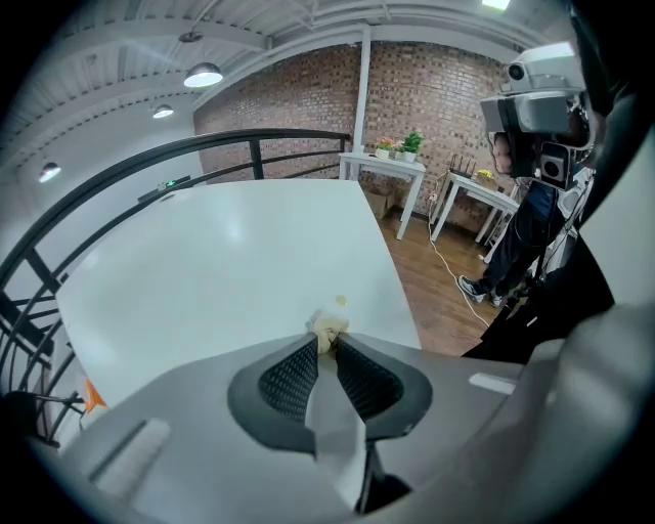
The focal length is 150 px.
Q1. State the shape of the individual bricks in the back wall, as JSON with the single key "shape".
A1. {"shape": "rectangular"}

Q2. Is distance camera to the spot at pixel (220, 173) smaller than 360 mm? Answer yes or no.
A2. no

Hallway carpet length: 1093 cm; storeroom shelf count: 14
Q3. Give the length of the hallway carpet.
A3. 1093 cm

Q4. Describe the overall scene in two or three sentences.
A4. A gripper with two dark, textured fingers holds a small pale object over a large white table. Behind it is a room with a brick wall, a wooden floor, small white tables with potted plants, and a curved black railing on the left. Lamps hang from the white ceiling, and a person stands beside some equipment on the right.

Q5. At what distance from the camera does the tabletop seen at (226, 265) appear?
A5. approximately 180 mm

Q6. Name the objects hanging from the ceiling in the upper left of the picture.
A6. Dome-shaped pendant lamps

